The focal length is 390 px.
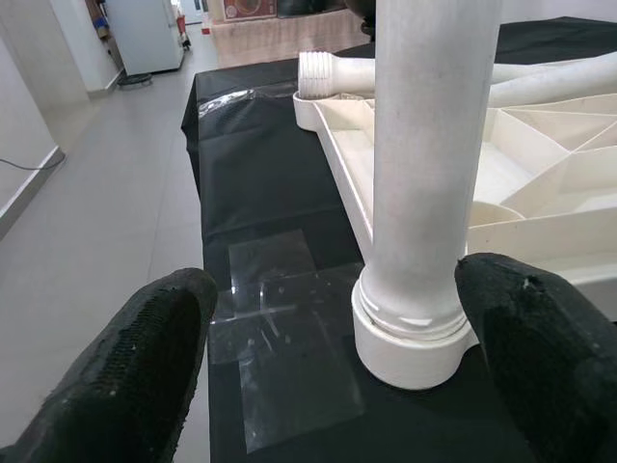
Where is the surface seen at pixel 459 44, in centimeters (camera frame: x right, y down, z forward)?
(4.2, -5.2, 10.6)

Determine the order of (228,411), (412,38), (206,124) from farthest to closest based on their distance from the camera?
(206,124) → (228,411) → (412,38)

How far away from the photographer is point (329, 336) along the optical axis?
0.210m

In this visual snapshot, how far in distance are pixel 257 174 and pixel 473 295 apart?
1.010 ft

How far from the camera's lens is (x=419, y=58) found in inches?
4.35

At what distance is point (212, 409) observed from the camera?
180mm

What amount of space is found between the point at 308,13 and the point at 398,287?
131.7cm

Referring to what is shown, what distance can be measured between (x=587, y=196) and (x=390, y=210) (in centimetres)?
22.8

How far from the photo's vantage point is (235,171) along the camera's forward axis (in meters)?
0.387

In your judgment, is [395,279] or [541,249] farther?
[541,249]

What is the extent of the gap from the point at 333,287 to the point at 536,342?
0.582ft

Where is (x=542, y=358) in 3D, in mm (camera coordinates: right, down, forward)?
(41, 22, 66)

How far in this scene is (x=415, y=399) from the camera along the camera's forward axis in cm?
17.5

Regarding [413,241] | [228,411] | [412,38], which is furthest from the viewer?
[228,411]

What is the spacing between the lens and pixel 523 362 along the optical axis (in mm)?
71

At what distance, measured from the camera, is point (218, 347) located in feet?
0.681

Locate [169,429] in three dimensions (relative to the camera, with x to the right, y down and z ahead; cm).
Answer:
(-2.6, 3.6, 7.1)

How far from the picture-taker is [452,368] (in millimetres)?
177

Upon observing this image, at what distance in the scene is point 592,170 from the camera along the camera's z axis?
0.931 feet

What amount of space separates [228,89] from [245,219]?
0.371 metres

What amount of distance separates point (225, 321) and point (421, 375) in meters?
0.112

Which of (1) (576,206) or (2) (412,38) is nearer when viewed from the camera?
(2) (412,38)
